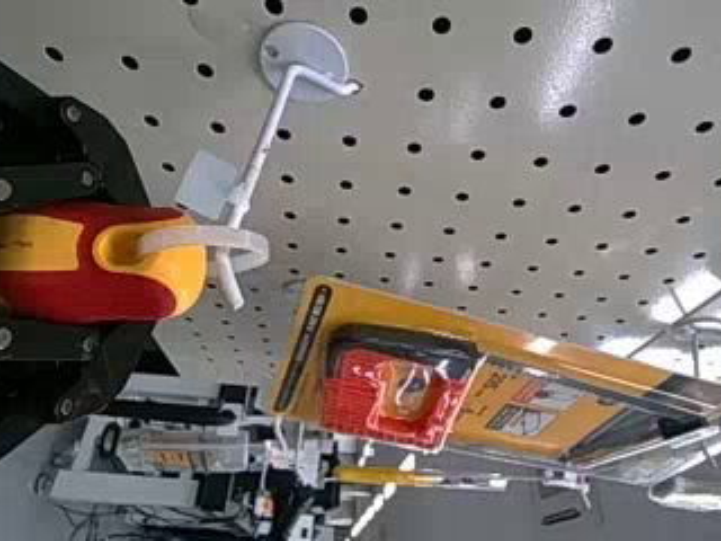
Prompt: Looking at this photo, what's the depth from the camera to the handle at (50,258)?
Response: 0.106 m

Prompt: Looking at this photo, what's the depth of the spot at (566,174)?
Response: 0.233 m

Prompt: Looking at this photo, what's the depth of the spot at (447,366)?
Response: 0.243 m

